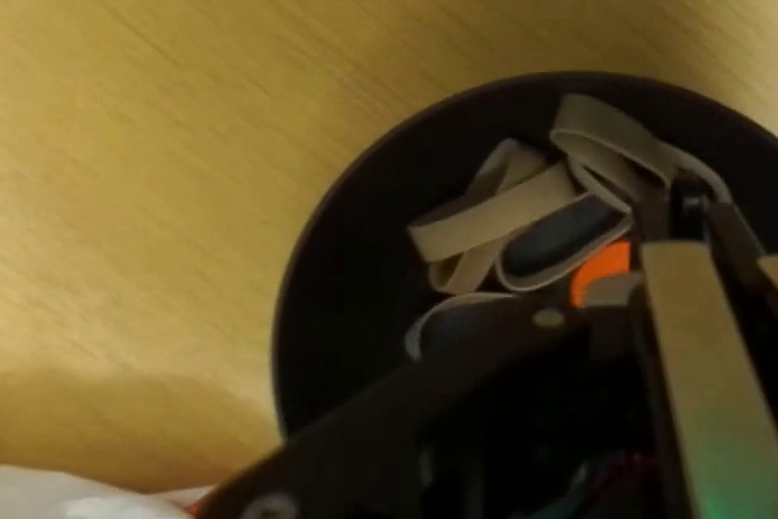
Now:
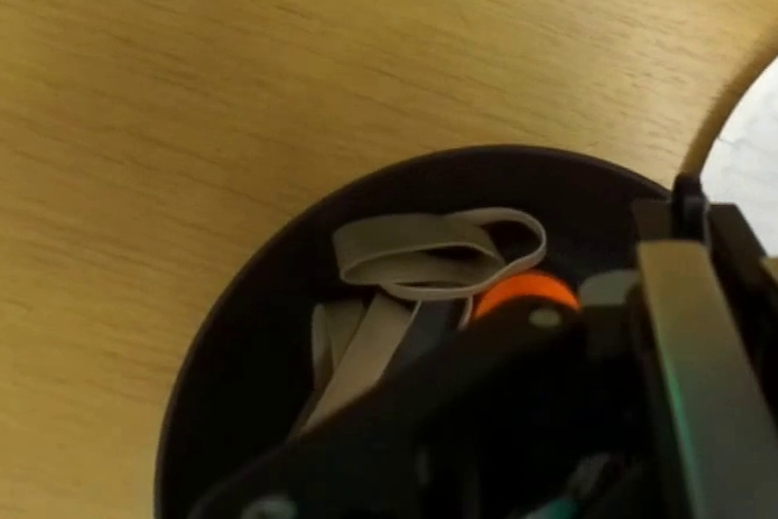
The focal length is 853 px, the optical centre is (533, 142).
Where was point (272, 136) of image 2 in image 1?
[525, 22]
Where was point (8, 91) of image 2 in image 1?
out of view
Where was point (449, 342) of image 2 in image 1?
on the gripper
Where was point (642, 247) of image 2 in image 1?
on the gripper
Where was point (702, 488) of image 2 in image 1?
on the gripper
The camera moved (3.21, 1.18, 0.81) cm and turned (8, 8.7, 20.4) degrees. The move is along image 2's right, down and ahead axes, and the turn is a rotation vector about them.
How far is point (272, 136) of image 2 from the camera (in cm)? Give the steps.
In image 1: (525, 22)
Lens distortion: small
With the camera's turn undone = (525, 22) rotated by (-8, -8.7, -20.4) degrees = (377, 172)
Shift in x = 377 - 272 = 105 px
Pixels from centre = 377 - 533 = -156 px
Depth = (focal length * move right - pixels from centre * move ahead) / shift = (853 * 3.21 - (-156) * 0.81) / 105 = (2738.13 - (-126.36)) / 105 = 2864.49 / 105 = 27.3 cm
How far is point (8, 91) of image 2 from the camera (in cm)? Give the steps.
In image 1: out of view, so can't triangulate
Estimated depth ≈ 26.5 cm
